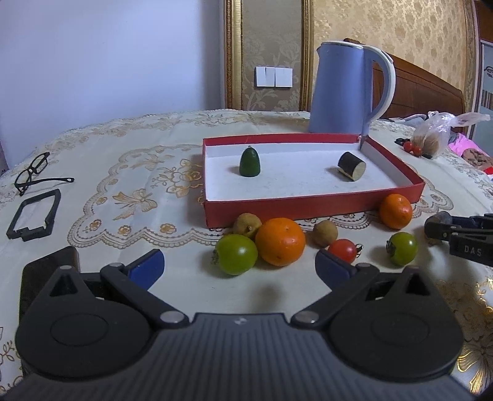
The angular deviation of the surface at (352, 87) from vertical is 6 degrees.
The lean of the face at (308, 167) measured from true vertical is 89 degrees.
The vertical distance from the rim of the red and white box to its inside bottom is 3.1 cm.
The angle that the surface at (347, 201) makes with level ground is 84 degrees.
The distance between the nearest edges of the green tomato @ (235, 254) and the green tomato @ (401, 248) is 12.9 cm.
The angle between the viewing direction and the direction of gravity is 55 degrees.
